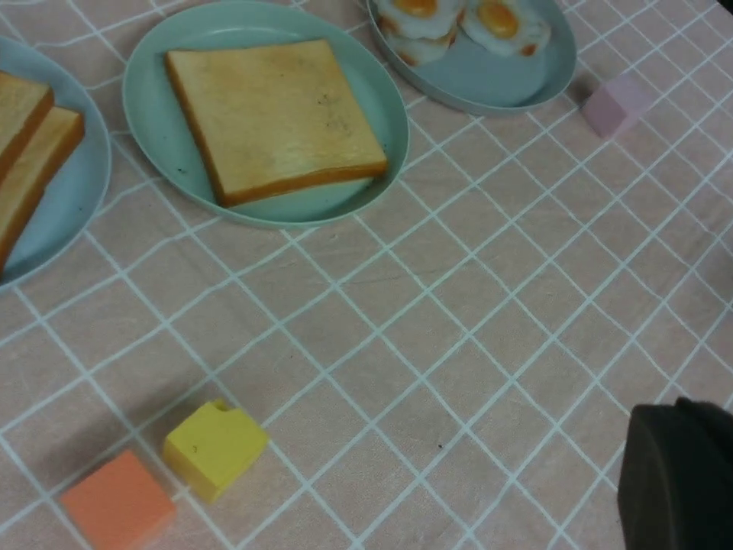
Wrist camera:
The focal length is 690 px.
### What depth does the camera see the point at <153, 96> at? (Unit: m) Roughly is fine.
0.46 m.

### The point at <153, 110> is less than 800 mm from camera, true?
Yes.

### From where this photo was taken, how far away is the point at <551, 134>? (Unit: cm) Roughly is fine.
56 cm.

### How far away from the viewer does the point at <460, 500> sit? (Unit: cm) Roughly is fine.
38 cm.

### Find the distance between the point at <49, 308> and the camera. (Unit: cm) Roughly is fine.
37 cm.

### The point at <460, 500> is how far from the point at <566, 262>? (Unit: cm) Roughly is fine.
20 cm.

